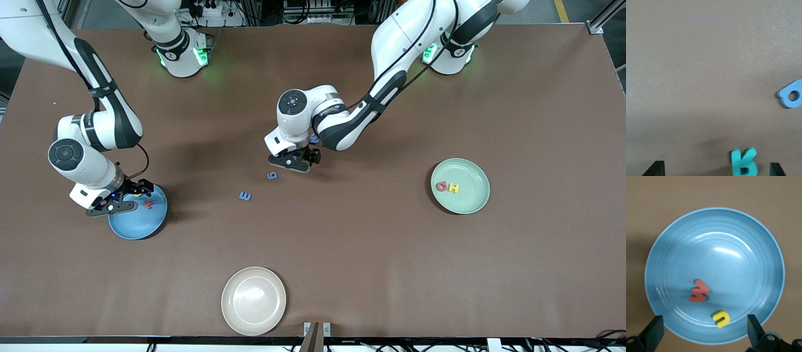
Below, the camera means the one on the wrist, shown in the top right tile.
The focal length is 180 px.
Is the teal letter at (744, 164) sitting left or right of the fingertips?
right

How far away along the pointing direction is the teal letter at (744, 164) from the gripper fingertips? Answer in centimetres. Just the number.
1.6

